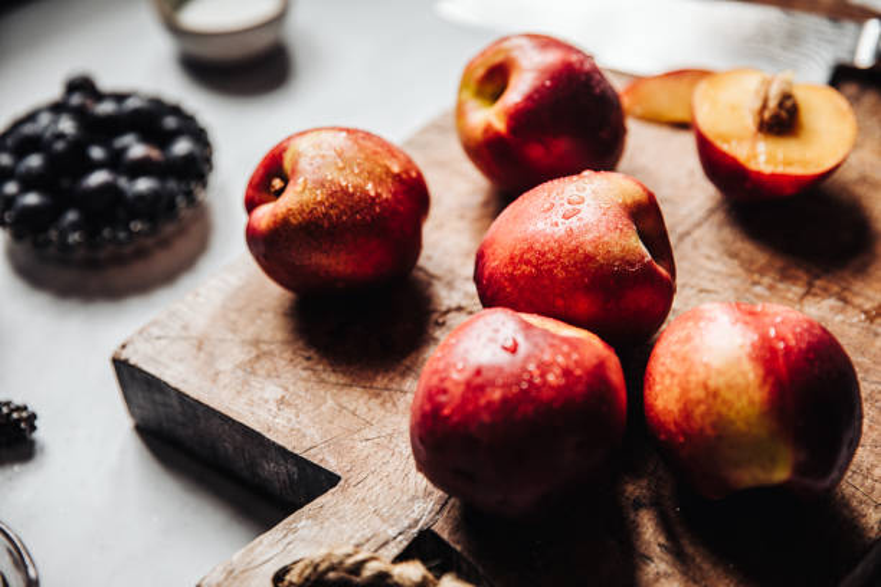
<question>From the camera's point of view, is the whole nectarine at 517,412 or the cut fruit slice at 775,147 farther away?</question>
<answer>The cut fruit slice.</answer>
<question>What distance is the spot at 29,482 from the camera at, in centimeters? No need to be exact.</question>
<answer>45 cm.</answer>
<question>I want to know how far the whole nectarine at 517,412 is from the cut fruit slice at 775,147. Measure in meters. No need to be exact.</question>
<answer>0.18 m.</answer>
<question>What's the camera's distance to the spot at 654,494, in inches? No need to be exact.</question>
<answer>16 in.</answer>
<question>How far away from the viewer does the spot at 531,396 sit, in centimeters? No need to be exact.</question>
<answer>37 cm.</answer>
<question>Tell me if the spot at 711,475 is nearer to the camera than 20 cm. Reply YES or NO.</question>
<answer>NO.</answer>
